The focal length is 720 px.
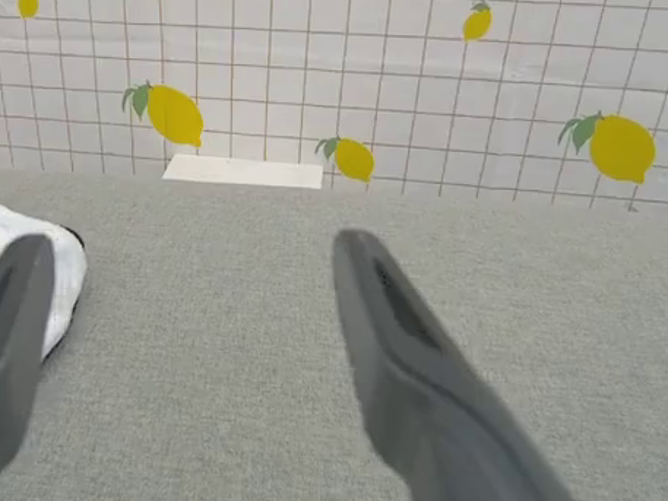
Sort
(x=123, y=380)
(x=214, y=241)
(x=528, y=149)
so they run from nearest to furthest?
1. (x=123, y=380)
2. (x=214, y=241)
3. (x=528, y=149)

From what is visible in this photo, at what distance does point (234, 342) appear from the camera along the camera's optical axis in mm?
343

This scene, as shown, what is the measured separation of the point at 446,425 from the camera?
8.0cm

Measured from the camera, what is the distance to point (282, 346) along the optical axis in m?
0.34

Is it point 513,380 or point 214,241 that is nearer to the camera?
point 513,380

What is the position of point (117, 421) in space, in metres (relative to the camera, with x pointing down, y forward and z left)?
(0.072, 0.293, 0.090)

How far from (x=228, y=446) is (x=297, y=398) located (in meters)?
0.04

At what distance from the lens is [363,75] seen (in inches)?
37.63

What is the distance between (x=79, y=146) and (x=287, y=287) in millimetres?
740

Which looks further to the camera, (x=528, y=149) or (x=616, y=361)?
(x=528, y=149)

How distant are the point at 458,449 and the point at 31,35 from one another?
1.00 meters

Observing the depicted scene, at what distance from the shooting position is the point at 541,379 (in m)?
0.35

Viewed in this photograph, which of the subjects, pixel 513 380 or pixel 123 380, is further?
pixel 513 380

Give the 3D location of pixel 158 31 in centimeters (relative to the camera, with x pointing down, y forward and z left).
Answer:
(-29.5, 92.0, 23.2)

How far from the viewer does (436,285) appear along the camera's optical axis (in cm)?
40.1

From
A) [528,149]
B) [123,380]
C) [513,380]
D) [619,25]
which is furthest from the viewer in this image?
[528,149]

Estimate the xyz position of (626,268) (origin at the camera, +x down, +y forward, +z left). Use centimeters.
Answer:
(0.8, 44.1, -15.7)

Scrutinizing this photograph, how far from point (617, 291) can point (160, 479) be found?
264mm

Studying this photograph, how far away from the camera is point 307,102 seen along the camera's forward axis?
97.8 centimetres

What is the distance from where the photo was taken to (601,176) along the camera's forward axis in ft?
3.38

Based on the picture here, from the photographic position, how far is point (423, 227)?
467 millimetres

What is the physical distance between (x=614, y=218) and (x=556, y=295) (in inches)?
4.68

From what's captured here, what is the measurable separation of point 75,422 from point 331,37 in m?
0.74
